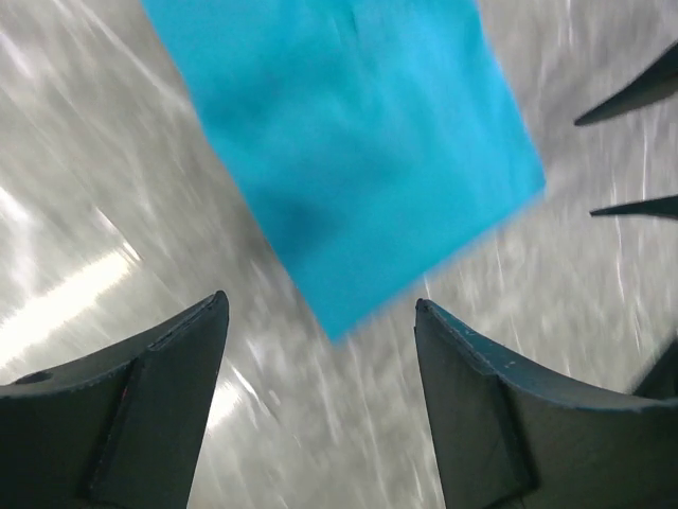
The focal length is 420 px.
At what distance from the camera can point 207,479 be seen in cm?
27.3

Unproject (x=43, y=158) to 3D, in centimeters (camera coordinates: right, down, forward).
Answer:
(-17.1, -5.7, 23.8)

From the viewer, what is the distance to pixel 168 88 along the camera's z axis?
26.2 centimetres

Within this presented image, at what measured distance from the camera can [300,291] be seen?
28.9cm

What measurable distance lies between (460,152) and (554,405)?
0.998 feet

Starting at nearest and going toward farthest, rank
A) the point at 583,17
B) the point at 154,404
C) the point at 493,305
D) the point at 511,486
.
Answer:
the point at 511,486 < the point at 154,404 < the point at 493,305 < the point at 583,17

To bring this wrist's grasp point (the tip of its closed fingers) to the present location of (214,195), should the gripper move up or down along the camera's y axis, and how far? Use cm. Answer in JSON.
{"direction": "up", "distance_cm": 5.8}

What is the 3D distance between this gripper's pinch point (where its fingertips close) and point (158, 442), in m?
0.070

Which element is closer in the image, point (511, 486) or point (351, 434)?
point (511, 486)

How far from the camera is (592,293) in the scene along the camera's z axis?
1.308 feet

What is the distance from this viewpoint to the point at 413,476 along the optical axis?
0.329 m

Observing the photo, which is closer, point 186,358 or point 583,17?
point 186,358

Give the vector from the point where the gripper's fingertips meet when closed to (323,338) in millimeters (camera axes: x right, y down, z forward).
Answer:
(-4, 41, 151)

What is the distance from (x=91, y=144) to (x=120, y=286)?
87mm

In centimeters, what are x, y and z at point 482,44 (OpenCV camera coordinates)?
(12.1, -17.8, 34.3)

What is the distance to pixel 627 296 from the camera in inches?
16.40

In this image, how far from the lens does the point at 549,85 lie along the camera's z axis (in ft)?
1.235

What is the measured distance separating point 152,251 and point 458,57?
0.276 meters

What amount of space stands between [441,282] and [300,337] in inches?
4.86

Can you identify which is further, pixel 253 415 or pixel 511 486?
pixel 253 415

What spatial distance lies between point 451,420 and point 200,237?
211 millimetres

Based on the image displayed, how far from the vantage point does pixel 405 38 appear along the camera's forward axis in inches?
12.40

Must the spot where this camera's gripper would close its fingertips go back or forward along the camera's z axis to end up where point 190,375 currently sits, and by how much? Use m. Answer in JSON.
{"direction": "back", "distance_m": 0.037}

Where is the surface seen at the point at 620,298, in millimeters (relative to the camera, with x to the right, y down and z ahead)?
(285, 42, 413)

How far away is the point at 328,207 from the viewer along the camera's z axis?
0.952 ft

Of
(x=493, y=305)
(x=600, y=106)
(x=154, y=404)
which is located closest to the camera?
(x=154, y=404)

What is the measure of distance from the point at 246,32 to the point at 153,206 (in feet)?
0.426
